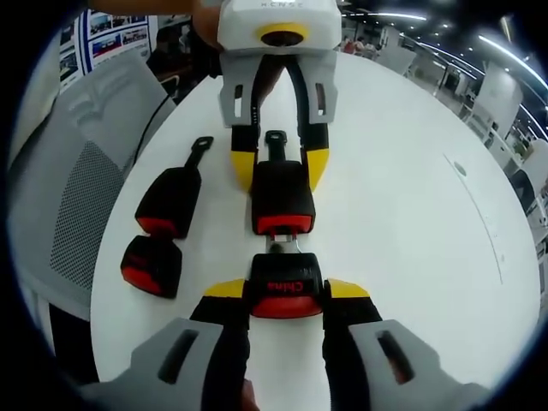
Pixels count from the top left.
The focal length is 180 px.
Depth of the surface at 157,103 from the viewer? I need it in cm. A rough figure will do. Digits only.
28
Work out how far the surface at 417,248 is from the camera's viewpoint. I need it in cm. A rough figure will do. Digits only.
16
If you measured from the camera, would the surface at 265,151 or the surface at 277,71 be closer?
surface at 277,71
What's the distance to the surface at 361,270 from the camera position? I need it in cm. A rough figure will do. Digits only.
15
